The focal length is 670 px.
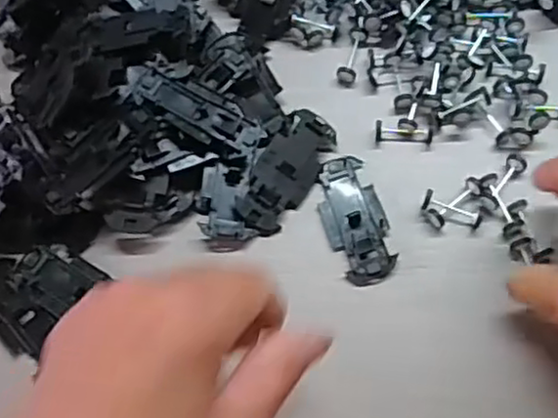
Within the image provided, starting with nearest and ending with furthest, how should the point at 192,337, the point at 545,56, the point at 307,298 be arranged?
the point at 192,337
the point at 307,298
the point at 545,56

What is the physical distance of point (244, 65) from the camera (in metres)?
0.357

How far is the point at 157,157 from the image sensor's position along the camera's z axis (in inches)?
13.08

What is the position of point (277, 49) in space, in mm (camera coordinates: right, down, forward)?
(-1, -89, 374)

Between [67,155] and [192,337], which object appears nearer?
[192,337]

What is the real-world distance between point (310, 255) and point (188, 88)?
105mm

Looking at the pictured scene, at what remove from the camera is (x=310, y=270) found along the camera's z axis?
33.0 centimetres

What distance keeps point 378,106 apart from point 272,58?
0.215ft

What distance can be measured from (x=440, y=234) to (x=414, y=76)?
0.293 feet

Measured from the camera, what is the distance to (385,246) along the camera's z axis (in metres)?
0.326

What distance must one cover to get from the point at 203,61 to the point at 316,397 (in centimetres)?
18.6

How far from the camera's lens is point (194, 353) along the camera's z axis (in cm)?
20.1

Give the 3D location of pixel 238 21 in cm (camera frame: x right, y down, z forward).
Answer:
(-2.3, -10.7, 38.2)

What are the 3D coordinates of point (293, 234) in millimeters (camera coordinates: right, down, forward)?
(7, 13, 336)

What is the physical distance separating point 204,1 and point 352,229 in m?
0.164

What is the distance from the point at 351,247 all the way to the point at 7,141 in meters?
0.180

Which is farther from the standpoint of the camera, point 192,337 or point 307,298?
point 307,298

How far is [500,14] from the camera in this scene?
0.362 m

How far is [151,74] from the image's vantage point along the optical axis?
33.8 centimetres

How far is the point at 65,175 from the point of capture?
0.333 metres

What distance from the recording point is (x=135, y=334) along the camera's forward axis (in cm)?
20.5

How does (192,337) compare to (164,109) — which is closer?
(192,337)

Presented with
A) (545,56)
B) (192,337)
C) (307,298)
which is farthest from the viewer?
(545,56)
